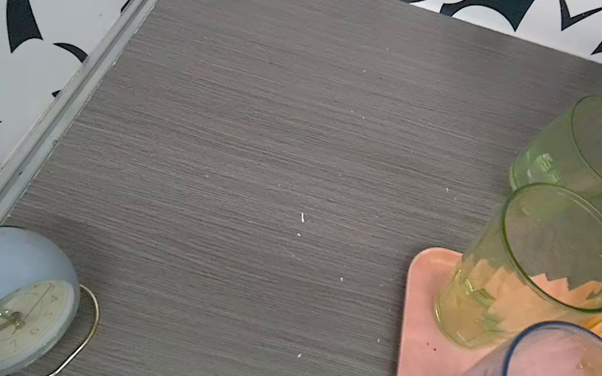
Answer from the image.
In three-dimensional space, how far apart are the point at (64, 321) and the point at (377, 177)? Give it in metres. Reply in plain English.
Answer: Best guess: 0.305 m.
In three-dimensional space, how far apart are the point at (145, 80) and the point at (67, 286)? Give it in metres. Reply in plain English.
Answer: Best guess: 0.255 m.
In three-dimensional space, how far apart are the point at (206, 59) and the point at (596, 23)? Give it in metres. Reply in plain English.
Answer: Best guess: 0.562 m.
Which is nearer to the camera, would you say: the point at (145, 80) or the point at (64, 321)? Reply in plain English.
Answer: Closer: the point at (64, 321)
